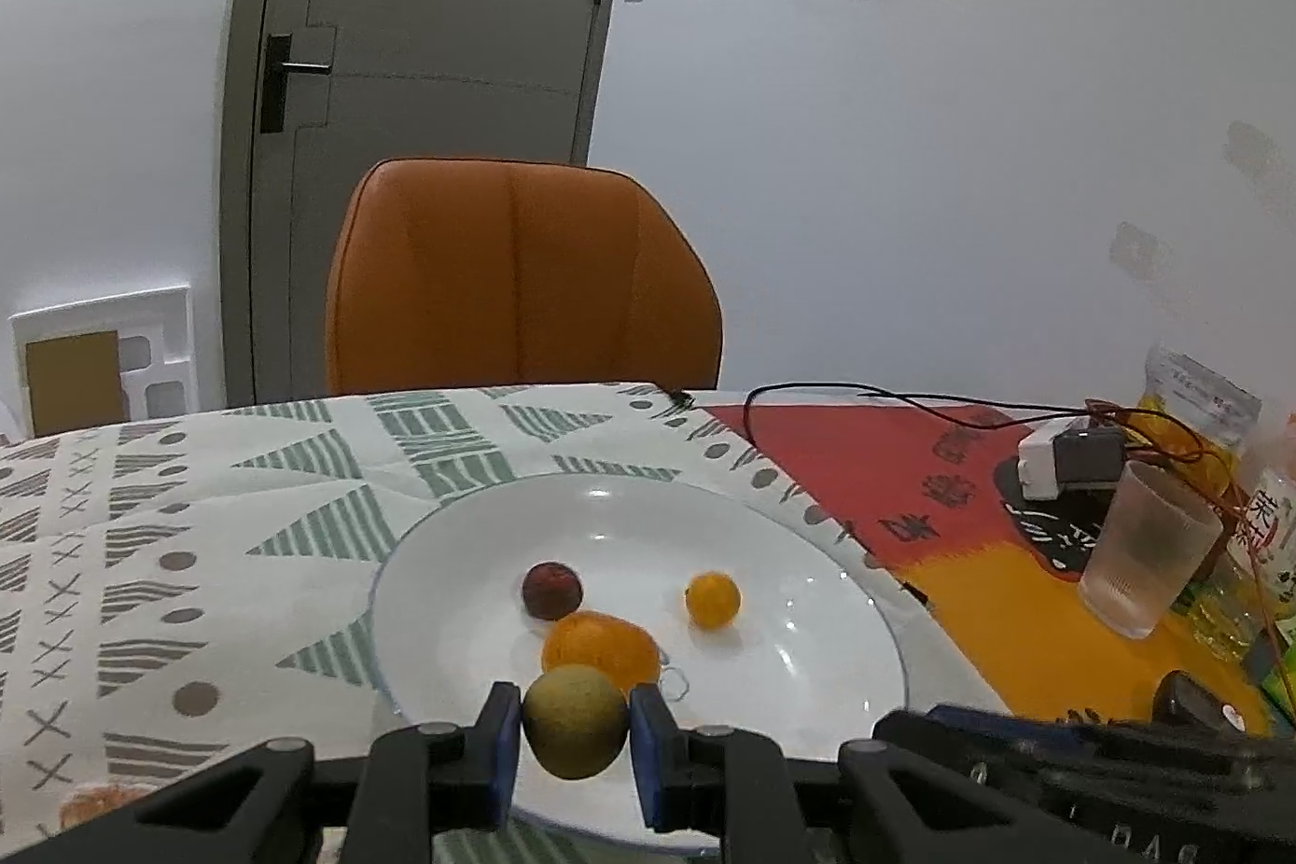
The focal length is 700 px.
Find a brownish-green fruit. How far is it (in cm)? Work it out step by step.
Location: (550, 587)
Endpoints: (521, 591), (582, 591)
Size in pixels = 582 - 521 = 61 px
Actual size ~ 2.6 cm
Depth = focal length * actual size / size in pixels = 700 * 2.6 / 61 = 29.8 cm
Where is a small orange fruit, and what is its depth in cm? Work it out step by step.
Location: (587, 637)
Endpoints: (548, 635), (659, 667)
Size in pixels = sqrt((659 - 548)**2 + (667 - 635)**2) = 116 px
Actual size ~ 4.2 cm
Depth = focal length * actual size / size in pixels = 700 * 4.2 / 116 = 25.3 cm
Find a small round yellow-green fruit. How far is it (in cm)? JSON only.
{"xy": [572, 704], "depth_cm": 13.4}
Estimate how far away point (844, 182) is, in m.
0.944
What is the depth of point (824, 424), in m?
0.581
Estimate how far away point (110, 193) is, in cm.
114.4
